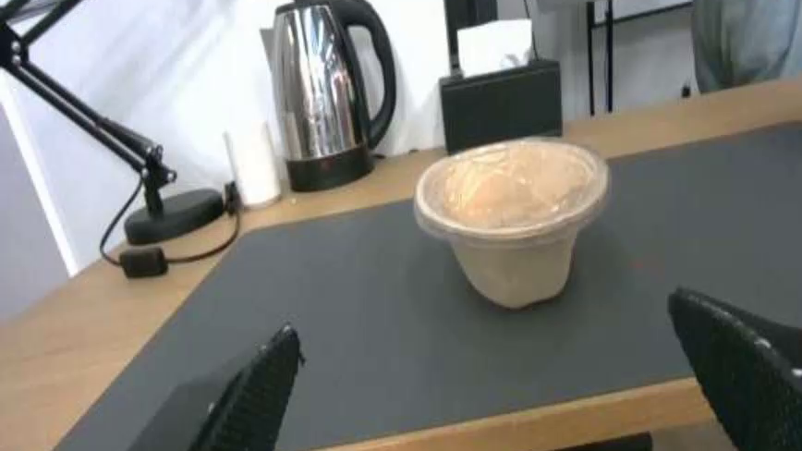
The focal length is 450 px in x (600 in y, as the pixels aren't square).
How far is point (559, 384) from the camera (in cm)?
25.3
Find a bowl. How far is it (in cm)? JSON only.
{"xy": [509, 202], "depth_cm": 41.5}
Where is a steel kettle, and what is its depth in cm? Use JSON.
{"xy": [331, 133], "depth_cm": 71.6}
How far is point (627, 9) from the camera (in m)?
2.525
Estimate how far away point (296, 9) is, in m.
0.676
